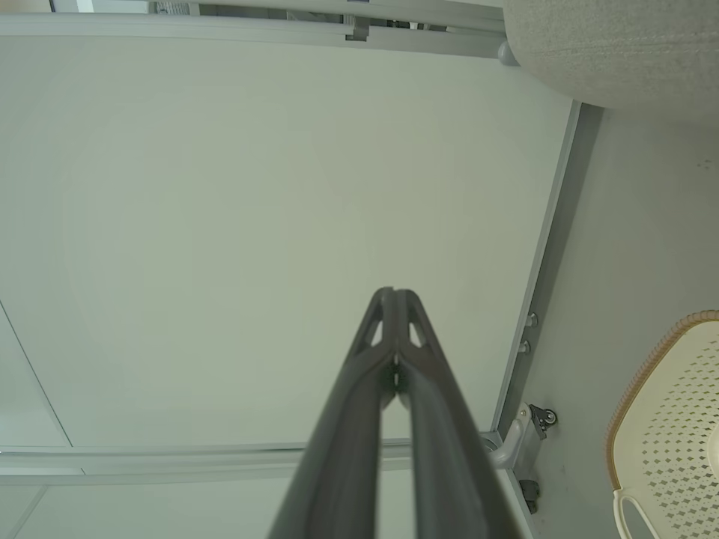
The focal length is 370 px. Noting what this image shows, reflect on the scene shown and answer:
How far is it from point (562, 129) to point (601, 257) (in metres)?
0.259

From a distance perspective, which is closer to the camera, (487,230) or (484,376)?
(487,230)

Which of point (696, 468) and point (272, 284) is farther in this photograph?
point (272, 284)

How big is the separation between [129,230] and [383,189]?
0.511 meters

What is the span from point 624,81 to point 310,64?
0.516m

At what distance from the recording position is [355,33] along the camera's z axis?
0.602m

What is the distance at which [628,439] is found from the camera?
0.440 m

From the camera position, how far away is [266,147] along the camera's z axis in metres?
0.685

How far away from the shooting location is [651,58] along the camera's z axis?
19.5 centimetres

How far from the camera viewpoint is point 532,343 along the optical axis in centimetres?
96.0

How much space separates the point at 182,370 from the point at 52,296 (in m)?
0.320

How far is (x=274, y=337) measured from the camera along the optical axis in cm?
87.9

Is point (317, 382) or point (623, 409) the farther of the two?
point (317, 382)

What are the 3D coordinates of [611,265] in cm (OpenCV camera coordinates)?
(47.3, -0.7, 65.6)

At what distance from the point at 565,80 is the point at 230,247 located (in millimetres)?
653

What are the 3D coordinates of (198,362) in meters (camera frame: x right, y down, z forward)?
(-0.389, 0.226, 0.908)

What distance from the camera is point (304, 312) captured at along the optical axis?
0.849 m

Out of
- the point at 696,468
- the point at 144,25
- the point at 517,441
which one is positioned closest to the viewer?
the point at 696,468

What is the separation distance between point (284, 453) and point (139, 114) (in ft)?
2.781

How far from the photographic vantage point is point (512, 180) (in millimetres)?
708

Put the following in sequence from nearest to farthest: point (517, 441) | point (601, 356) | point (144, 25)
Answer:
point (144, 25) → point (601, 356) → point (517, 441)

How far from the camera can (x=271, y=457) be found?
0.972 metres

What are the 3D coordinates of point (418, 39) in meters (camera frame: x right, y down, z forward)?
(0.098, -0.386, 0.603)
